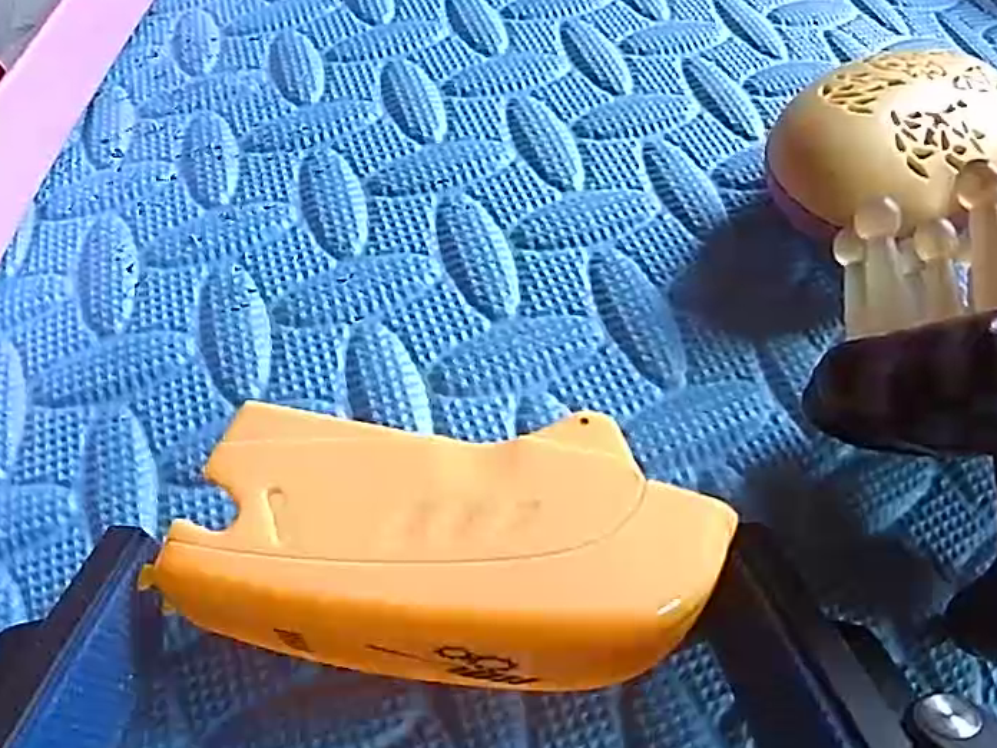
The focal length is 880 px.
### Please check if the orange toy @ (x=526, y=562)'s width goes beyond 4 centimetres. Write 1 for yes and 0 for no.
0

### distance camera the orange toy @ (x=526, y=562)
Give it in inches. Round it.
I'd say 4 inches.

